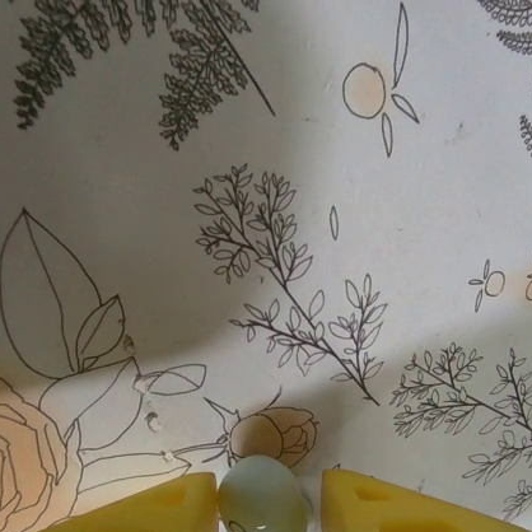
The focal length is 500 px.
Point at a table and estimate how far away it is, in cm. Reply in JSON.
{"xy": [427, 191], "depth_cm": 9.1}
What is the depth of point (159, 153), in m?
0.071
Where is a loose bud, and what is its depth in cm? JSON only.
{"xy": [261, 513], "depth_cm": 8.7}
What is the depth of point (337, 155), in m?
0.082
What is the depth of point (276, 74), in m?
0.073
